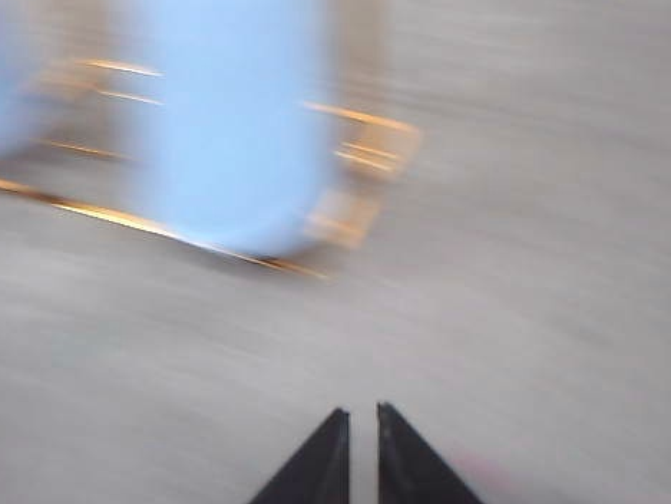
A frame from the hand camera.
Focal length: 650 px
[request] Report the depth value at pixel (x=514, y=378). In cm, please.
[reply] About 26.0 cm.
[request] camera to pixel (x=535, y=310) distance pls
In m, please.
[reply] Around 0.283 m.
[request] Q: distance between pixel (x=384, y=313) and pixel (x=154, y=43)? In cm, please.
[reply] Roughly 14.3 cm in a straight line.
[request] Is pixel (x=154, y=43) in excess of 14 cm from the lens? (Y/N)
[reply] Y.
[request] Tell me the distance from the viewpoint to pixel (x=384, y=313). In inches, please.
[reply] It's 11.3 in away.
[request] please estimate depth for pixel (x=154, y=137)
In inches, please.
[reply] It's about 9.7 in away.
